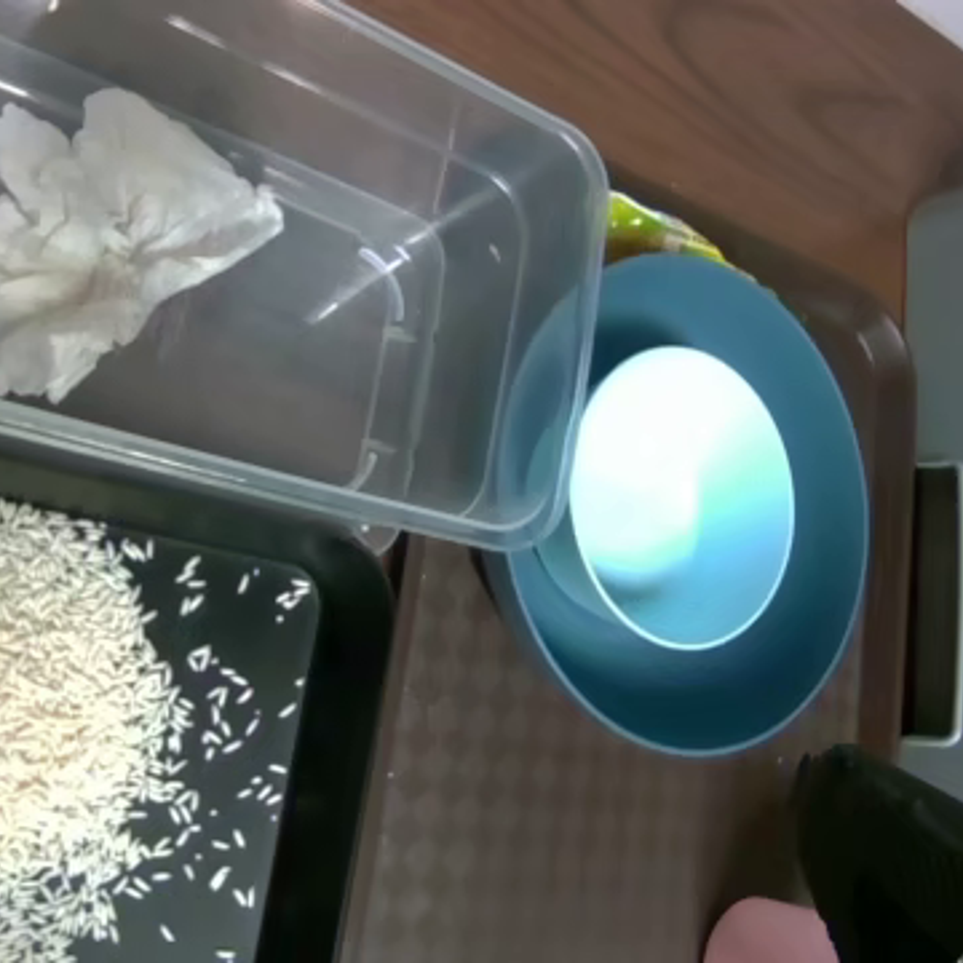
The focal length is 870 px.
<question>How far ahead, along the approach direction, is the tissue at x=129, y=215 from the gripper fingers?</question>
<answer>0.209m</answer>
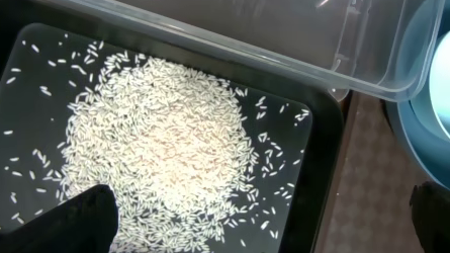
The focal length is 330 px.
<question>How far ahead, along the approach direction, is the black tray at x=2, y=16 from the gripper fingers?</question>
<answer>0.160m</answer>
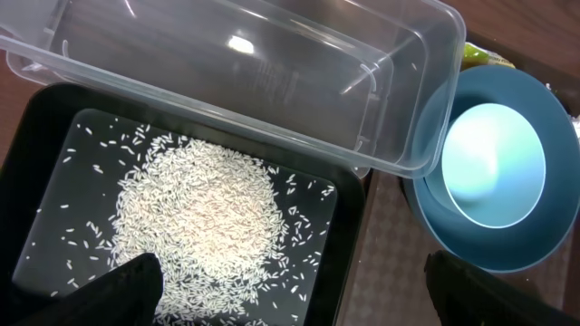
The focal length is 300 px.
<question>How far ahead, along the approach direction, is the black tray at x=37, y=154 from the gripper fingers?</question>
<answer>0.139m</answer>
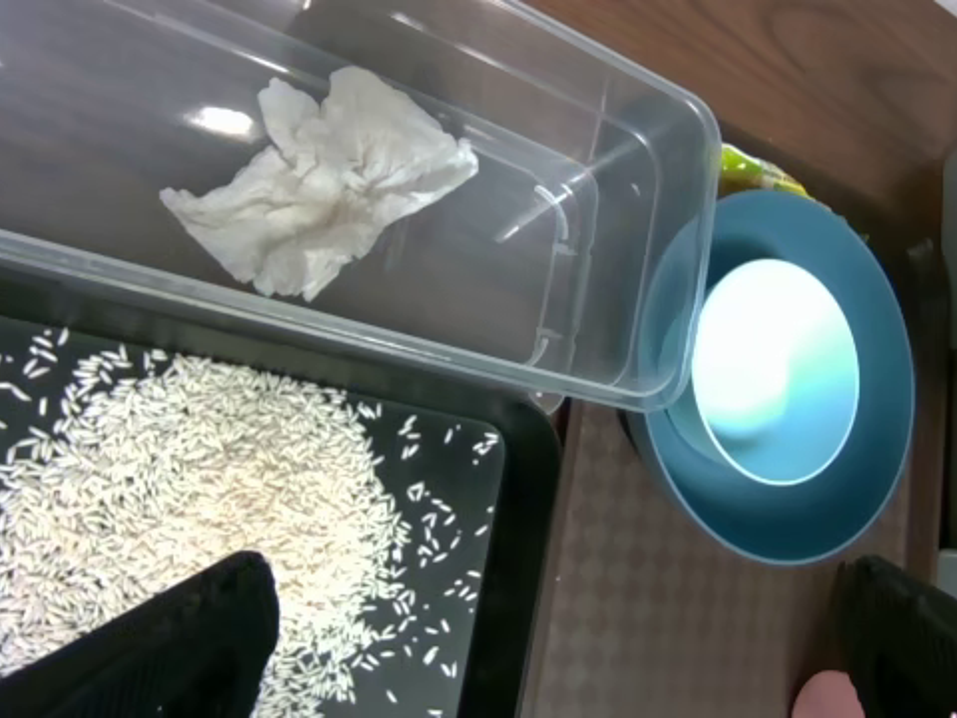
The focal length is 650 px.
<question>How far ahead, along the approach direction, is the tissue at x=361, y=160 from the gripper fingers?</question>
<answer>0.209m</answer>
